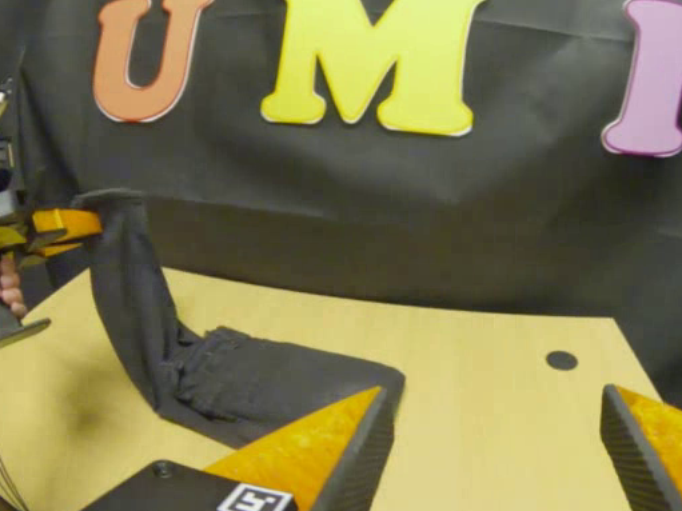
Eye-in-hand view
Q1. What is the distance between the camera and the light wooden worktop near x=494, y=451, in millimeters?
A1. 459 millimeters.

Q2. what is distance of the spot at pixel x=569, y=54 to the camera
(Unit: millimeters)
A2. 519 millimeters.

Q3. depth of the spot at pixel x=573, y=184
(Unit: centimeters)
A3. 61.5 centimeters.

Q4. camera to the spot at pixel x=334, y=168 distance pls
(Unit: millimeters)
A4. 704 millimeters.

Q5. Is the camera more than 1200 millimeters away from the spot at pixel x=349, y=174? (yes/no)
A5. No.

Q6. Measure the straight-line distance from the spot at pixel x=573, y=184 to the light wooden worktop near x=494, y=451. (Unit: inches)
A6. 19.4 inches.

